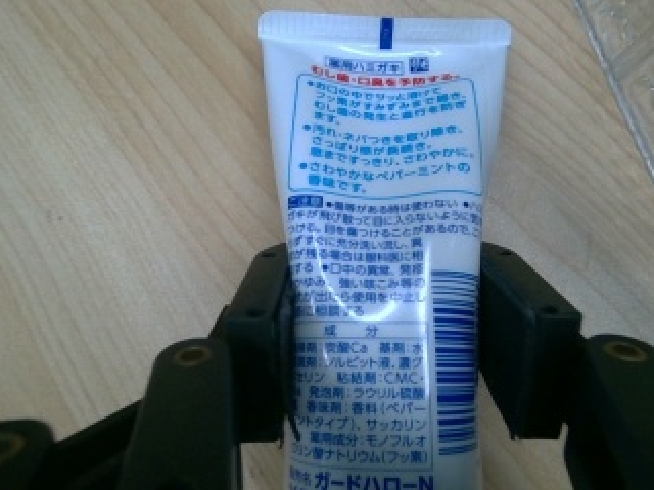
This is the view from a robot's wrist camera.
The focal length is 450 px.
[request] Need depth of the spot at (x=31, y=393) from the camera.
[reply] 11.3 centimetres
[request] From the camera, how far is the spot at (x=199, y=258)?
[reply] 11.5 centimetres
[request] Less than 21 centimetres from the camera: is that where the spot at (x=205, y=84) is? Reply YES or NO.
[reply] YES
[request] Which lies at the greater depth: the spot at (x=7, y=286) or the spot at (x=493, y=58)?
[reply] the spot at (x=7, y=286)
